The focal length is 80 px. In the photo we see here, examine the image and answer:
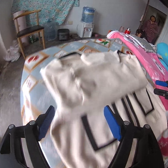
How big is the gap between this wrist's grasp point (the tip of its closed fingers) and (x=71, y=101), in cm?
6.3

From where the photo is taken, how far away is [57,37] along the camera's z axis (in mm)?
1181

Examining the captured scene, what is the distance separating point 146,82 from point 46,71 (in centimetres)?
43.9

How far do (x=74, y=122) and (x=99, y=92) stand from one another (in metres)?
0.108

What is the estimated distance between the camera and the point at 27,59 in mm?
286

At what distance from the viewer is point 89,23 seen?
3.902 feet

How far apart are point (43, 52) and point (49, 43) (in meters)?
1.048

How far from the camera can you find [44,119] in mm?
73

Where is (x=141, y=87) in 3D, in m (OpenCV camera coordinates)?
(0.252, 0.013, 0.281)

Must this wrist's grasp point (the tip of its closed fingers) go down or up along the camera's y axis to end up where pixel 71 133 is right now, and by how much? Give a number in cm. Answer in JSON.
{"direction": "down", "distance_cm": 7.8}

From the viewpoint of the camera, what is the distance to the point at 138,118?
0.203 meters

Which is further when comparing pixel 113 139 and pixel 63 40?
pixel 63 40

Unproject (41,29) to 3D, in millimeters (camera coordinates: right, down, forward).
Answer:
(-512, -691, 703)

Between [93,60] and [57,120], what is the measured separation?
242 mm

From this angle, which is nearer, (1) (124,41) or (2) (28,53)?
(1) (124,41)

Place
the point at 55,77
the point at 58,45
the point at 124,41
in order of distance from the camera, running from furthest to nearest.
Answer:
the point at 124,41, the point at 58,45, the point at 55,77

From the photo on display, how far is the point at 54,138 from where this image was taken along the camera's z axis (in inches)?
5.73

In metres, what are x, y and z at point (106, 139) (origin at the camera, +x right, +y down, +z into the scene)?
(0.061, 0.139, 0.160)

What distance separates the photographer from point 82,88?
0.703 feet

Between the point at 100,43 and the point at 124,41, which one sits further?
the point at 124,41

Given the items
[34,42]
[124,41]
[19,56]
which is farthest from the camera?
[34,42]

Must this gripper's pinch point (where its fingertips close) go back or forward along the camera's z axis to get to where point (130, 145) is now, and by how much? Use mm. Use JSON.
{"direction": "back", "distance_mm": 88}

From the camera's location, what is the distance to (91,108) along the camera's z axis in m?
0.195

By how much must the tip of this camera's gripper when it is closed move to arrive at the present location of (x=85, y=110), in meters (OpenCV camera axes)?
(0.012, 0.025, 0.057)

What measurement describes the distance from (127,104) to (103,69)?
0.493ft

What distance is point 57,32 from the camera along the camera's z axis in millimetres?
1103

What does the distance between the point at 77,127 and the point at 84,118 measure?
0.101 feet
